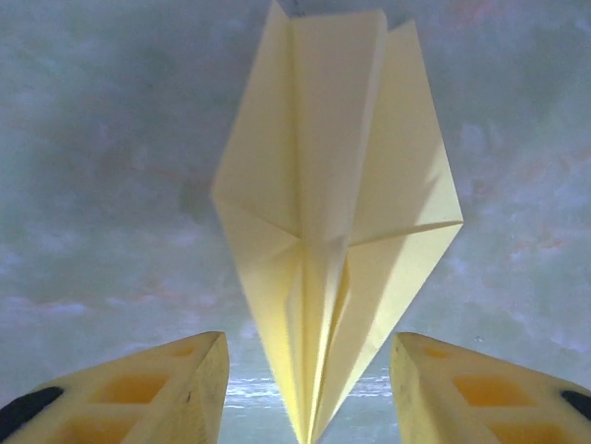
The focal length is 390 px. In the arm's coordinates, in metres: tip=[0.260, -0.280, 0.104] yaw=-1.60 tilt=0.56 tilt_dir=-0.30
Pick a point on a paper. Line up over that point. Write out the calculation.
Paper: pixel (336, 197)
Going straight down, the gripper lands at: (284, 286)
Error right in the picture ≈ 0.019 m
Error up in the picture ≈ 0.036 m
Picture right, in the arm's axes = (cos(yaw), sin(yaw)) = (cos(-1.60), sin(-1.60)) = (-0.029, -1.000)
Picture up, in the arm's axes = (-sin(yaw), cos(yaw)) = (1.000, -0.029)
Move = error right × picture right + error up × picture up = 0.019 × (-0.029, -1.000) + 0.036 × (1.000, -0.029) = (0.035, -0.020) m
Target = tip + move = (0.260, -0.280) + (0.035, -0.020) = (0.295, -0.300) m
Distance to move = √(0.035² + (-0.020)²) = 0.040 m
Lined up to begin with (within 0.02 m)? 0.040 ≥ 0.02, so no
